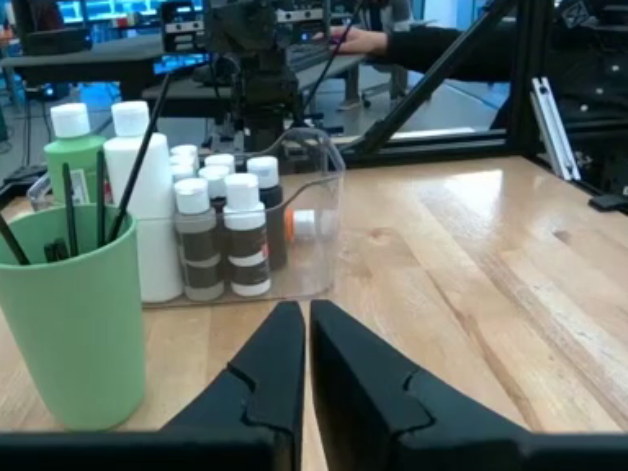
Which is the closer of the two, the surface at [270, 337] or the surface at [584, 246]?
surface at [270, 337]
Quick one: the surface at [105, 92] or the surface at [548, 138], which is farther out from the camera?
surface at [105, 92]
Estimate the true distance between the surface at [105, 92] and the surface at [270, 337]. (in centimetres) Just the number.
134.7
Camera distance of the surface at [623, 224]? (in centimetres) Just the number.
56.1
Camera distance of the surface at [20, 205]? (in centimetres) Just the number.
67.6
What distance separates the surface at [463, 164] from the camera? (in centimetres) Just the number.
75.6
